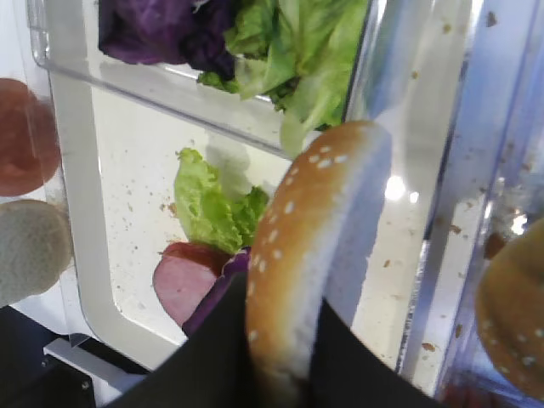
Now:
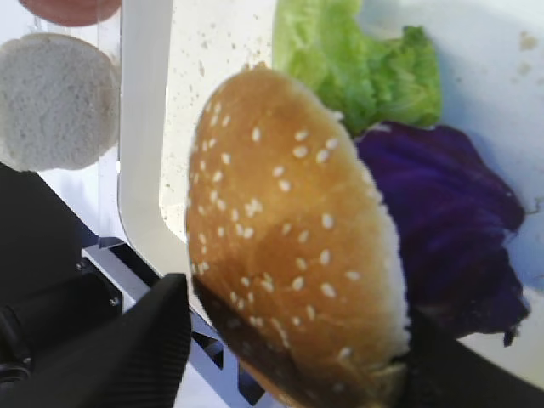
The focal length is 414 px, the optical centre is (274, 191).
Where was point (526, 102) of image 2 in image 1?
hidden
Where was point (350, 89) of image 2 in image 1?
[226, 234]
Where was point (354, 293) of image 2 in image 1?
moved
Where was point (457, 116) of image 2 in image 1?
hidden
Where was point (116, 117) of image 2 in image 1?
[66, 245]
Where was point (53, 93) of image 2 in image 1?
[18, 243]
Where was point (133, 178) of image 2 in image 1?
[91, 288]
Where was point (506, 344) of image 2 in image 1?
hidden
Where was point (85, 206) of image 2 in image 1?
[43, 312]
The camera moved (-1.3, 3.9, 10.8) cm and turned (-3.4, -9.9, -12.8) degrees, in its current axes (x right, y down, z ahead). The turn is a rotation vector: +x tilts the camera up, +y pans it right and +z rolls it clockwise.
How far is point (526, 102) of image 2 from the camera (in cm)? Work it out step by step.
Match in image 1: hidden, so can't triangulate
Estimated depth ~ 12.2 cm
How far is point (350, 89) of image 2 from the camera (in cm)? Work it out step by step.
Match in image 1: (226, 234)
Lens distortion: small
With the camera's turn undone = (226, 234) rotated by (3.4, 9.9, 12.8) degrees = (292, 206)
Shift in y = 206 - 89 = 117 px
Pixels from centre = 206 - 191 = 15 px
Depth = (focal length * move down - pixels from centre * move ahead) / shift = (414 * 3.9 - 15 * 10.8) / 117 = (1614.6 - 162) / 117 = 1452.6 / 117 = 12.4 cm
